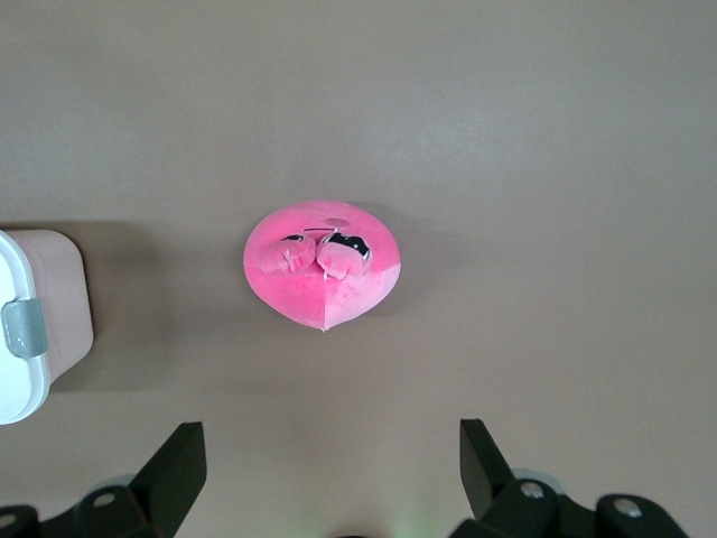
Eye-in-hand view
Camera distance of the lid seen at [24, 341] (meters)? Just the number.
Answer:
0.470
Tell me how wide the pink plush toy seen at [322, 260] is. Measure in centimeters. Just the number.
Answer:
17.4
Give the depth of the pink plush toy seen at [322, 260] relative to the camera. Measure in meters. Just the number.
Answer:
0.430
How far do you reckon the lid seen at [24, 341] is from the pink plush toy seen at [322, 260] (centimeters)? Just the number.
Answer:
34.4
